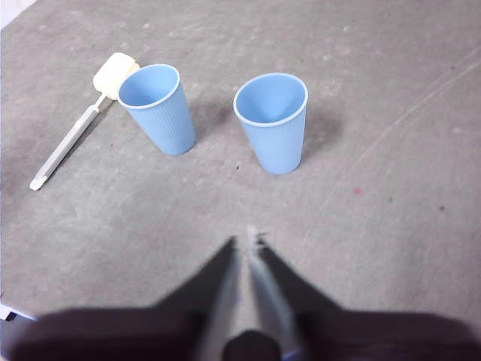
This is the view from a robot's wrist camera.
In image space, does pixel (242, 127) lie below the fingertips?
No.
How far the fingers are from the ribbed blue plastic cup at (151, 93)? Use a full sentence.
Right now, the ribbed blue plastic cup at (151, 93) is 38.8 cm from the gripper tips.
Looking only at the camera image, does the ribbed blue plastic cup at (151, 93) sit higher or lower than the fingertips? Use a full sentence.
The ribbed blue plastic cup at (151, 93) is higher in the camera image.
